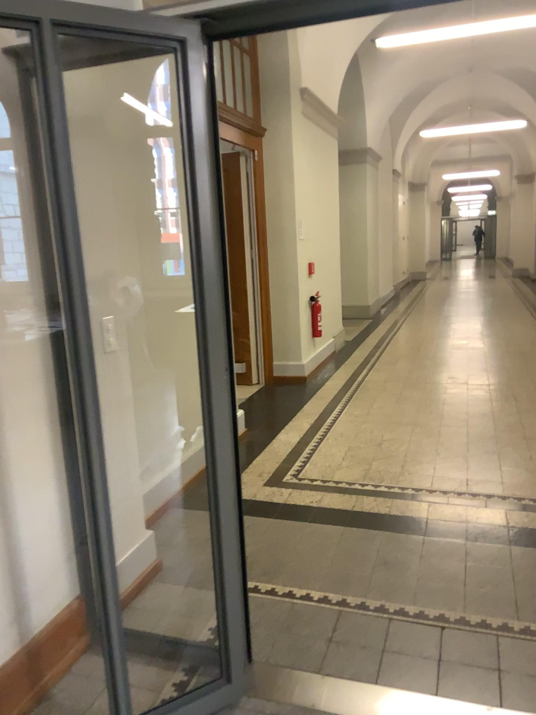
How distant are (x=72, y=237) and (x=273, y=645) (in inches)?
65.0

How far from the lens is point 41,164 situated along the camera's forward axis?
147 cm

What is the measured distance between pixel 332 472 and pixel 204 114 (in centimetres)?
270

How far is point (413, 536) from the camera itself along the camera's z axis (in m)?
2.97

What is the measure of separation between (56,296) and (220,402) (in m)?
0.59

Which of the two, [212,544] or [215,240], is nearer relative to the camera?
[215,240]

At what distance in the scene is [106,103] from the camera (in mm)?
2223

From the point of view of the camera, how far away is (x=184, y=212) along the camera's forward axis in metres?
1.67

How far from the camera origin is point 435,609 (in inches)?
94.0

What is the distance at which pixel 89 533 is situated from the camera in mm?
1669

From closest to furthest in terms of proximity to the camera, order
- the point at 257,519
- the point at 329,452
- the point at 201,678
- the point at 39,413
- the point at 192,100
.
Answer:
the point at 192,100 < the point at 39,413 < the point at 201,678 < the point at 257,519 < the point at 329,452

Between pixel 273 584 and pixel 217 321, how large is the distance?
139cm

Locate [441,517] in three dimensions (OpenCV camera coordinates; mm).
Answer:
(933, 894, 3156)

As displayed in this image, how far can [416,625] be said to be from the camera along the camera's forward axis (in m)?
2.30

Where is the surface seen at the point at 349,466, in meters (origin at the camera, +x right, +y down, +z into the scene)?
(0.55, 0.78, 3.93)

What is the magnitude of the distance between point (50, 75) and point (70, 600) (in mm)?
1634

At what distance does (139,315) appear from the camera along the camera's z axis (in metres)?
1.67

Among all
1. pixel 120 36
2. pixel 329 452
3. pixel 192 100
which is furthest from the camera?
pixel 329 452

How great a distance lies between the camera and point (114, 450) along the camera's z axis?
65.5 inches

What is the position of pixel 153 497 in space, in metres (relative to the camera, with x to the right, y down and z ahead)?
(-0.34, 0.45, 1.79)

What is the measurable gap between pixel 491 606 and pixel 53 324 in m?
2.01

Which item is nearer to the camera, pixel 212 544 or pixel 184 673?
pixel 212 544

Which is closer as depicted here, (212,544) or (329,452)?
(212,544)
